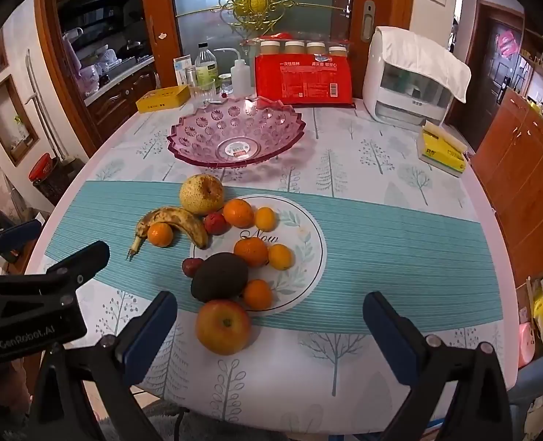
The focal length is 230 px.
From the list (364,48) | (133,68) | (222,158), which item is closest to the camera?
(222,158)

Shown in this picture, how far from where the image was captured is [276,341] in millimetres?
251

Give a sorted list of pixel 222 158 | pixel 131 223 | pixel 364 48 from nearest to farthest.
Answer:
pixel 131 223 → pixel 222 158 → pixel 364 48

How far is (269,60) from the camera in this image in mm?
489

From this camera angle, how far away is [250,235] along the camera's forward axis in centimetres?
34.2

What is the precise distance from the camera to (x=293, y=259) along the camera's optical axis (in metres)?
0.32

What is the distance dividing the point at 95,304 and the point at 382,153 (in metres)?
0.66

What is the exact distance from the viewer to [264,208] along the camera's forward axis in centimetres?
34.1

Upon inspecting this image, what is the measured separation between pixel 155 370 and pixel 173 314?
0.21m

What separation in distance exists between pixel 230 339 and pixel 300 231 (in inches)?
7.76

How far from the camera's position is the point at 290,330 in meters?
0.26

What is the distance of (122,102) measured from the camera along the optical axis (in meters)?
1.24

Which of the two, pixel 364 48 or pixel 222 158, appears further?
pixel 364 48

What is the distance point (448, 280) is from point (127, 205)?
0.61 metres

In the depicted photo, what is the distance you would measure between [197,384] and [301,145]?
485 mm

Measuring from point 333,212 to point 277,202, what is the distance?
9.6cm

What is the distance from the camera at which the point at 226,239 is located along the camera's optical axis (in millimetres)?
339

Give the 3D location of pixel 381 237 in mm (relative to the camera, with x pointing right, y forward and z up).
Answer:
(181, 338, -27)

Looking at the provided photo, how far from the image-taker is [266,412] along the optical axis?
7.65 inches

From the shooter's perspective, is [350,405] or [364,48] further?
[364,48]

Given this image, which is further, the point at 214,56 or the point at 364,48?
the point at 214,56

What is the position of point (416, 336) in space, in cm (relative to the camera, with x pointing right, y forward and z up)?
(5.9, 6.7, -4.6)

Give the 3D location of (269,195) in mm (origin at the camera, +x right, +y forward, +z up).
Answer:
(-3, 390, 43)
